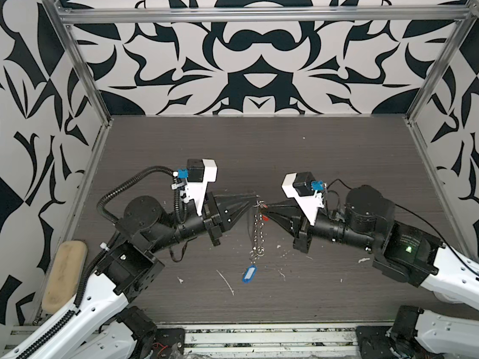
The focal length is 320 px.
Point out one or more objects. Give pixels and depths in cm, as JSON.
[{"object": "black corrugated cable hose", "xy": [117, 189], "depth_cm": 42.8}]
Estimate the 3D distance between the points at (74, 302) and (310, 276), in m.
0.583
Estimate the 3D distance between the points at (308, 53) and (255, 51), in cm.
17.7
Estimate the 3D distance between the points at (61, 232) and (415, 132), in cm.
128.5
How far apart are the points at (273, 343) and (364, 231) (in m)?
0.437
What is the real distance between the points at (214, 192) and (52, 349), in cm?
31.5
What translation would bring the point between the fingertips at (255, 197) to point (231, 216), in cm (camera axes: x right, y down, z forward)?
-4.5, 3.5, -0.1
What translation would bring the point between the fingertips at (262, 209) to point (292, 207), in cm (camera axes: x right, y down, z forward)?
5.1, -1.2, -4.6
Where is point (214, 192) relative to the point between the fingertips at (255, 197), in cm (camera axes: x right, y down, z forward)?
-7.4, -1.0, -1.5
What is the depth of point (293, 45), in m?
1.052
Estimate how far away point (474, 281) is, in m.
0.457
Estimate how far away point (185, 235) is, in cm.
55.6
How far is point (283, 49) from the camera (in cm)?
106.2
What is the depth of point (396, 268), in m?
0.487
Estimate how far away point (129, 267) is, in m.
0.518
